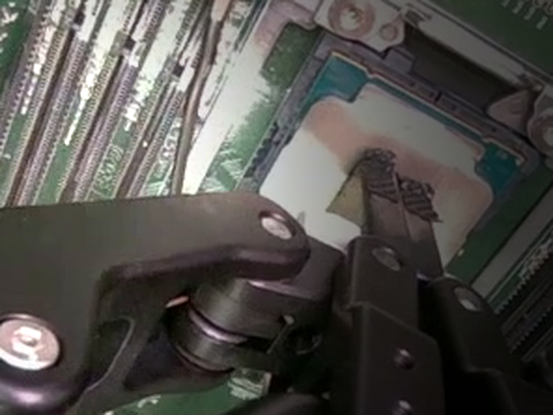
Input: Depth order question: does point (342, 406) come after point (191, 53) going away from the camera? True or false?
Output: false
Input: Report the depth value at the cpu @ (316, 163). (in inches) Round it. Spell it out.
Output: six inches
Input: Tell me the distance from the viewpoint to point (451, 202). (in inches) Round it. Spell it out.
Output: six inches
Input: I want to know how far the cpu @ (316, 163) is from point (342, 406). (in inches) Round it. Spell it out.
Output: three inches
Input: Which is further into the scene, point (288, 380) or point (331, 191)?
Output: point (331, 191)
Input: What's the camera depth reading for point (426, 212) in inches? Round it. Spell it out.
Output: six inches
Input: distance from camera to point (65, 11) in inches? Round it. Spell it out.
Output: six inches
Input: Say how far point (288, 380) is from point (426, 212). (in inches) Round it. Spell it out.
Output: two inches
